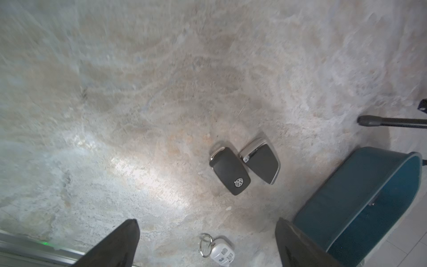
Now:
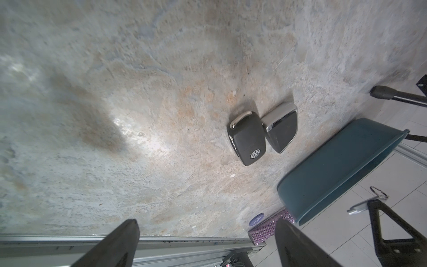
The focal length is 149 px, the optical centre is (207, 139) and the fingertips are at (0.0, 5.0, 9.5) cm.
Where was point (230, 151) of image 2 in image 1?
[219, 183]
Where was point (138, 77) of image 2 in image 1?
[140, 131]
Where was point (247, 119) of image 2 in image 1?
[221, 153]
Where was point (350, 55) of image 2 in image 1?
[307, 97]
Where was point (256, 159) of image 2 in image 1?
[242, 188]
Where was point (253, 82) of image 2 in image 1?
[222, 126]
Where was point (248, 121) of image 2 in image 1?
[222, 154]
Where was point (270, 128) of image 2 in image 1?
[247, 159]
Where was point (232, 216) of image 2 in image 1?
[244, 263]
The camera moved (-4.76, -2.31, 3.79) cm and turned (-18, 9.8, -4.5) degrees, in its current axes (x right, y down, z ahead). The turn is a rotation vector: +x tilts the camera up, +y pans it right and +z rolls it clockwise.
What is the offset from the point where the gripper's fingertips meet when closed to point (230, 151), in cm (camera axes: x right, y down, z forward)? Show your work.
In image 1: (219, 183)
Lens distortion: small
Without the rotation = (219, 183) rotated by (18, -9.8, 4.5) degrees = (192, 135)
Shift in x = 192 - 230 = -38 px
Pixels from centre = 192 - 207 = -15 px
Depth = (focal length * move right - pixels from centre * move ahead) / shift = (149 * (-4.76) - (-15) * 3.79) / (-38) = (-709.24 - (-56.85)) / (-38) = -652.39 / (-38) = 17.2 cm
Right of the camera = (x - centre x) * depth / focal length = (230 - 207) * 17.2 / 149 = 2.7 cm
Down from the camera = (y - centre y) * depth / focal length = (151 - 139) * 17.2 / 149 = 1.4 cm
Offset = (right, down, depth) - fingertips = (2.7, 1.4, 17.2) - (0.0, 5.0, 9.5) = (2.7, -3.6, 7.7) cm
Between the fingers? no
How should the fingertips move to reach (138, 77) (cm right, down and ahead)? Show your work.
In image 1: (140, 131)
Lens distortion: small
Without the rotation = (140, 131) rotated by (18, -9.8, 4.5) degrees = (102, 70)
Shift in x = 102 - 138 = -36 px
Pixels from centre = 102 - 207 = -105 px
Depth = (focal length * move right - pixels from centre * move ahead) / shift = (149 * (-4.76) - (-105) * 3.79) / (-36) = (-709.24 - (-397.95)) / (-36) = -311.29 / (-36) = 8.6 cm
Right of the camera: about -4.0 cm
Down from the camera: about -3.4 cm
Offset = (right, down, depth) - fingertips = (-4.0, -3.4, 8.6) - (0.0, 5.0, 9.5) = (-4.0, -8.4, -0.9) cm
Between the fingers? no
